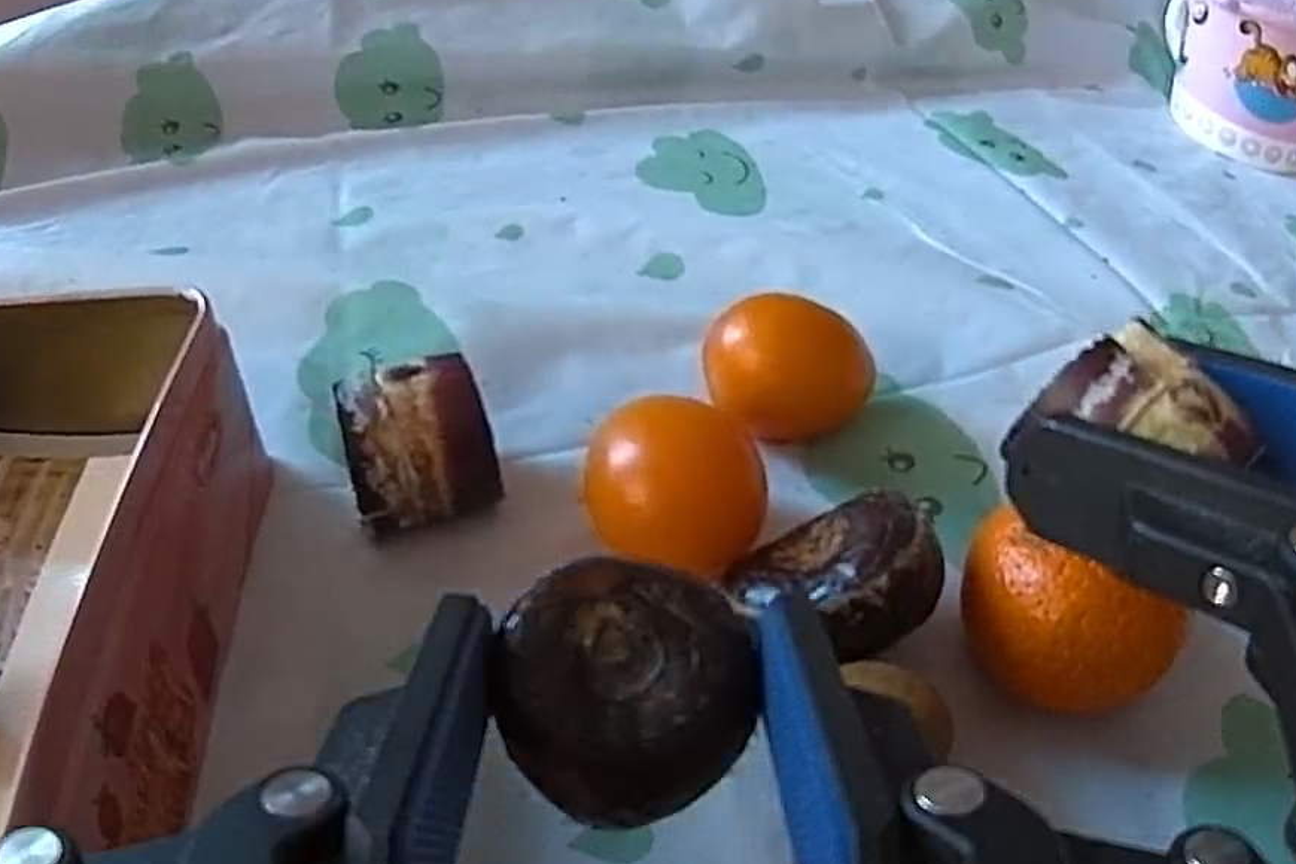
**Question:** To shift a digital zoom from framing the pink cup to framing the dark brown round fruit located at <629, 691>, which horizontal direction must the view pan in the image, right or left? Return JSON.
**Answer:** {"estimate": "left"}

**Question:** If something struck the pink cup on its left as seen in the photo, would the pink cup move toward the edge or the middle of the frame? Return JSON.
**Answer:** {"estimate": "the edge"}

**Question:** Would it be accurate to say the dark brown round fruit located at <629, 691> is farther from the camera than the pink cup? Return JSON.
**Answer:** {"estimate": "no"}

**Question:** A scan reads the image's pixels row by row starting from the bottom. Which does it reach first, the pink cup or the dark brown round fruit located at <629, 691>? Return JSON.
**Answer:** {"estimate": "the dark brown round fruit"}

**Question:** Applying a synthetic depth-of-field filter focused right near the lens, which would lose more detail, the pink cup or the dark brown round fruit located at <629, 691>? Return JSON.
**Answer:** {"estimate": "the pink cup"}

